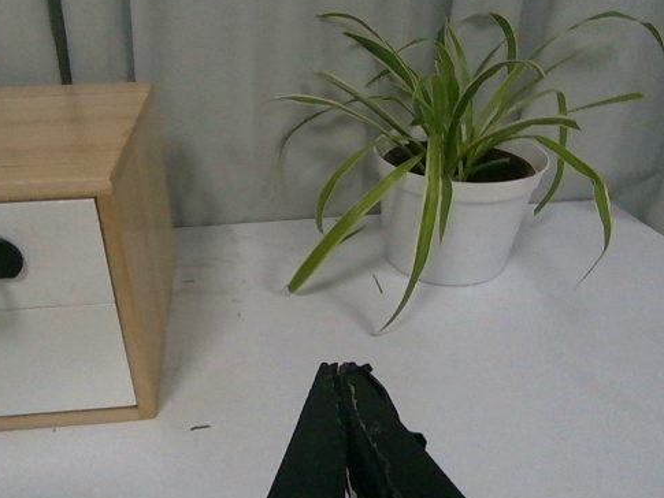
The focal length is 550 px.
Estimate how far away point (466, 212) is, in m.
0.54
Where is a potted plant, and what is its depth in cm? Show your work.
Location: (456, 149)
Edge pixels: (472, 17), (473, 283)
Size in pixels = √((473 − 472)² + (283 − 17)²) = 266 px
True size ≈ 29.4 cm
Distance = focal length × true size / size in pixels = 550 × 29.4 / 266 = 60.8 cm
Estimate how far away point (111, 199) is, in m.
0.34
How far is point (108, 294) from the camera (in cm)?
37.4
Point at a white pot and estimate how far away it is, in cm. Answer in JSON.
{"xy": [486, 211], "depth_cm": 53.9}
